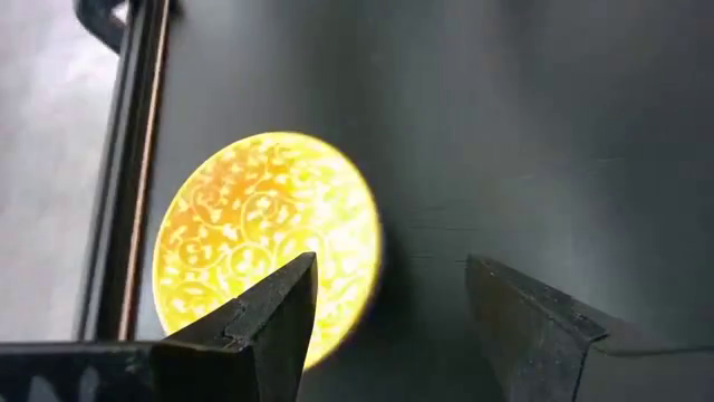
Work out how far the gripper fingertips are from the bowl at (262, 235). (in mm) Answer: 132
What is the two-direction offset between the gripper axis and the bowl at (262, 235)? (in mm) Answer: 70 left, then 37 down
